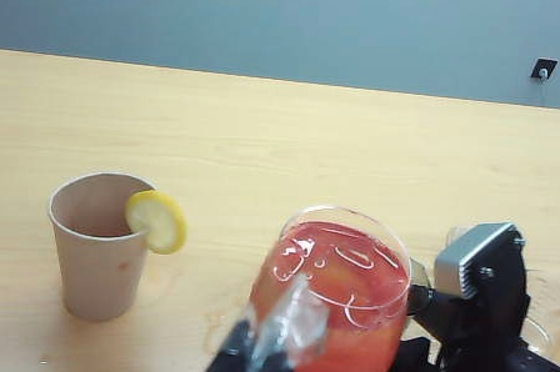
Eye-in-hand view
How wide does the hand have to open to take the lemon slice? Answer in cm.
4.8 centimetres
The goblet vs the lemon slice, which is nearer the lens?
The goblet is nearer the lens.
